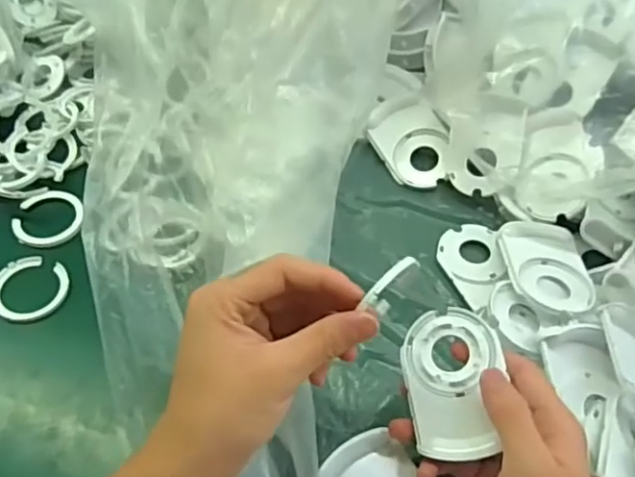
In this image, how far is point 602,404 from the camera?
38.3 centimetres

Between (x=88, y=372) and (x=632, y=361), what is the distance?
343mm

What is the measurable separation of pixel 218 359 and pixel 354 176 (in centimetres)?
26.3

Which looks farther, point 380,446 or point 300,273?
point 380,446

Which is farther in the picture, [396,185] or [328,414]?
[396,185]

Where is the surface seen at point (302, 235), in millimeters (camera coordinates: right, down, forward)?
(-10, -2, 445)

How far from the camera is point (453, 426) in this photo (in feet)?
1.165

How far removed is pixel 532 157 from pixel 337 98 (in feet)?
0.527

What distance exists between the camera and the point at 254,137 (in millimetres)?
457

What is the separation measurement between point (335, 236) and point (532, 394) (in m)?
0.185

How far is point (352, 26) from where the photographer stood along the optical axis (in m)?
0.471

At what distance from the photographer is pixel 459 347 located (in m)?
0.372

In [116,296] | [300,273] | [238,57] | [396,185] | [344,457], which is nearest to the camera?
[300,273]

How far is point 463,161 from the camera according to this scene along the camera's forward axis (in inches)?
20.03

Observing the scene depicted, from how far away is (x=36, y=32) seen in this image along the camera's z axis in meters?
0.609

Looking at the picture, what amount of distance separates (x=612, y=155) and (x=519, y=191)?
0.070 meters

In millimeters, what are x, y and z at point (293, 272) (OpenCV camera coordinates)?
(-12, 17, 319)

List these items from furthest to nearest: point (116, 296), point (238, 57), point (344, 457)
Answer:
point (238, 57) → point (116, 296) → point (344, 457)

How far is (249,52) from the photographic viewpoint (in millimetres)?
476

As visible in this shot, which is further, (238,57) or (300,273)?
(238,57)

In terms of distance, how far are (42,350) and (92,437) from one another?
74mm

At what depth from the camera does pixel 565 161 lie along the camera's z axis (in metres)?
0.480

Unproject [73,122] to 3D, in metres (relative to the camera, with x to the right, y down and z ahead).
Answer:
(-0.204, -0.097, 0.547)
